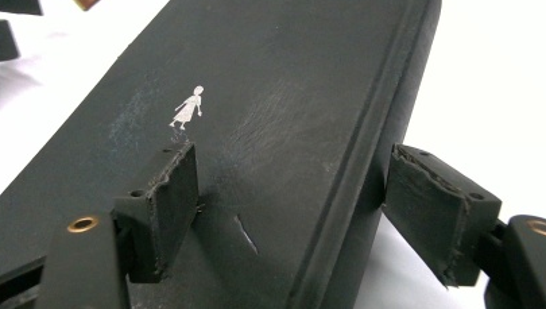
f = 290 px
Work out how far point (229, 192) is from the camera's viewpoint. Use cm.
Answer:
9.0
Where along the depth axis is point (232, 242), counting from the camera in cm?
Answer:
8.2
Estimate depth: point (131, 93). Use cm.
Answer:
14.0
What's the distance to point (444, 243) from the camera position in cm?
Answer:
7.0
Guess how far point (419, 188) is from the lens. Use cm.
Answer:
7.8
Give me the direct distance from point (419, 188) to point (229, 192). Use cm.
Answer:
5.3
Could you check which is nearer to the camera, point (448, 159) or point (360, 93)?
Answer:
point (360, 93)
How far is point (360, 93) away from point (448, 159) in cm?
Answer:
6.7
